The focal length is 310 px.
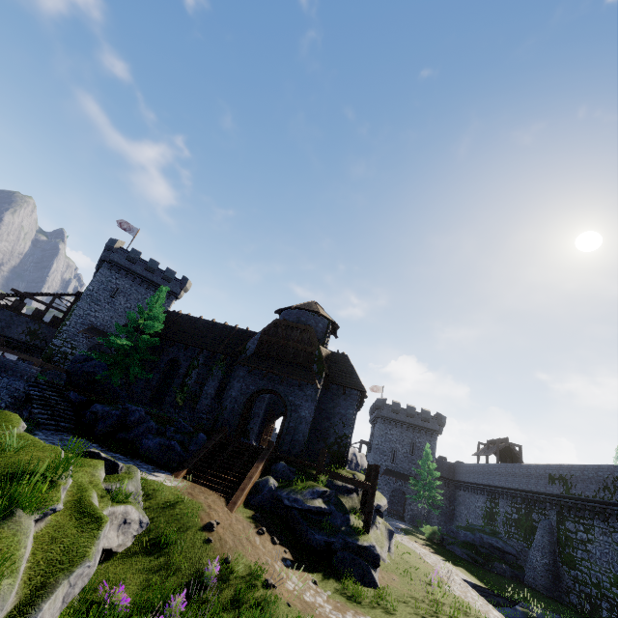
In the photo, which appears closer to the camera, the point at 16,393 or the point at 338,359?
the point at 16,393

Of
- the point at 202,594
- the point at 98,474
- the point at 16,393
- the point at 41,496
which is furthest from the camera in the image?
the point at 16,393

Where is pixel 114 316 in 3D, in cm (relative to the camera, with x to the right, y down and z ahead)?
(-2531, 94, 4019)

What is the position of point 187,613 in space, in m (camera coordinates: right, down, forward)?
(-3.05, 7.68, 7.79)

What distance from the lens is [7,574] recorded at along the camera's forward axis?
4.71m

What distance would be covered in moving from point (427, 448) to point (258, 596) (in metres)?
40.8

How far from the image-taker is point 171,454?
15688 mm

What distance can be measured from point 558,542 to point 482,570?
23.0ft

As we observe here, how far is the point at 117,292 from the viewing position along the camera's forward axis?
40656 millimetres

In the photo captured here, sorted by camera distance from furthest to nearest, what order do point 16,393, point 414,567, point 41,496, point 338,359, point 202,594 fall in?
point 338,359 → point 414,567 → point 16,393 → point 202,594 → point 41,496

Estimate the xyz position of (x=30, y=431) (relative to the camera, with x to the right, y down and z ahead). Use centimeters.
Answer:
(-1254, 550, 1391)

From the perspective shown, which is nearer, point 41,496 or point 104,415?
point 41,496

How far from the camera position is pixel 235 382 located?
22062 mm

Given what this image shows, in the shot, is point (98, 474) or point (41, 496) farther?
point (98, 474)

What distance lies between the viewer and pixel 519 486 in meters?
33.2

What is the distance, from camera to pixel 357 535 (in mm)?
14961

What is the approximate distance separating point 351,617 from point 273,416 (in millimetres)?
21444

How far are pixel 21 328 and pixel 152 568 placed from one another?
3973cm

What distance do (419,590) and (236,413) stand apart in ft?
45.6

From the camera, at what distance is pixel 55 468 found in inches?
276

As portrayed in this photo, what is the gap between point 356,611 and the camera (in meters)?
11.2

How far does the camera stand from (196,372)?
25547 mm

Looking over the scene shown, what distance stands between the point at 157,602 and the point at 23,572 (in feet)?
12.1
